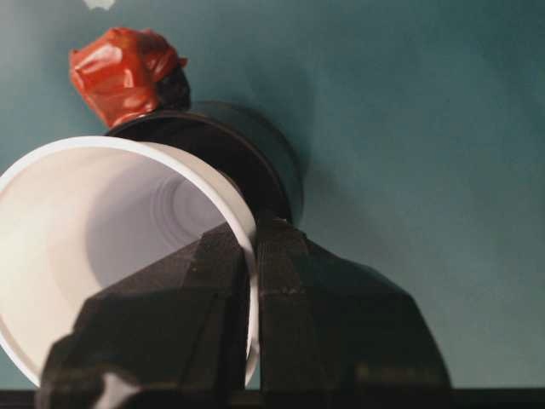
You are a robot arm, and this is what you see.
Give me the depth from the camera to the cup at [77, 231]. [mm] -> roughly 152 mm
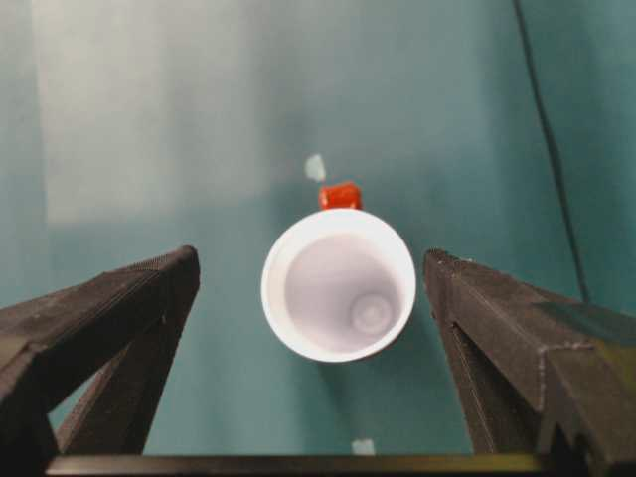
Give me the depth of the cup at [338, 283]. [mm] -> roughly 369 mm
